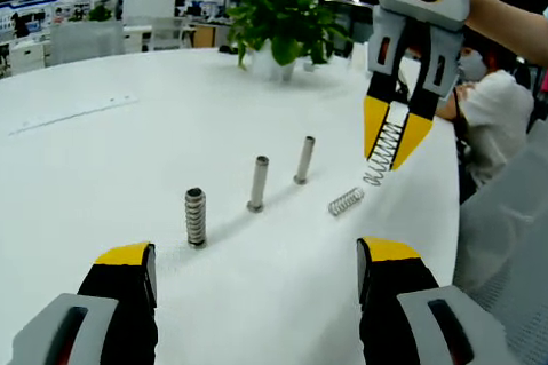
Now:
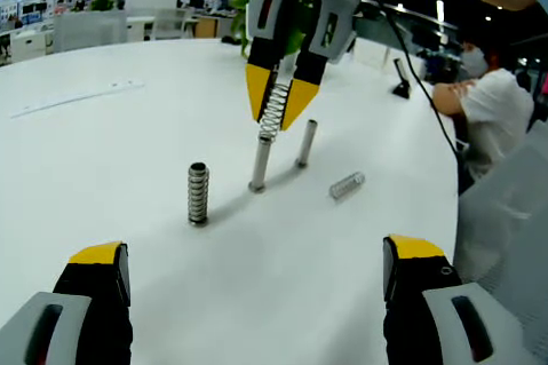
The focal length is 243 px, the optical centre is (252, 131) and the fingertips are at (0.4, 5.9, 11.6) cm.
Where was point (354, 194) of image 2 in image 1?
[353, 209]
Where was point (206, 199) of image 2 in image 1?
[204, 223]
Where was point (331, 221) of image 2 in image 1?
[331, 238]
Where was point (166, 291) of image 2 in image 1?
[166, 310]
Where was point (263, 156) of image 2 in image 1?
[261, 176]
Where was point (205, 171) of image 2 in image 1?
[201, 195]
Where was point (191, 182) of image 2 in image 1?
[188, 207]
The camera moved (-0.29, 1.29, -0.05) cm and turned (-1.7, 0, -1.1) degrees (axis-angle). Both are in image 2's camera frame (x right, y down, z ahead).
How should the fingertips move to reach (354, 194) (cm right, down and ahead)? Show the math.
In image 1: (353, 209)
Lens distortion: too large to triangulate
Depth ≈ 25.3 cm
Right of the camera ≈ 11.6 cm
Down from the camera ≈ 7.1 cm
Offset = (right, down, depth) − fingertips = (11.6, 7.1, 25.3) − (0.4, 5.9, 11.6) = (11.2, 1.2, 13.7) cm
Would the fingertips close on that exact spot? no
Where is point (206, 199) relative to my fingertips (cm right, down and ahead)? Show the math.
In image 1: (204, 223)
Lens distortion: too large to triangulate
Depth ≈ 18.3 cm
Right of the camera ≈ -3.6 cm
Down from the camera ≈ 5.3 cm
Offset = (right, down, depth) − fingertips = (-3.6, 5.3, 18.3) − (0.4, 5.9, 11.6) = (-4.0, -0.6, 6.7) cm
Would the fingertips close on that exact spot? no
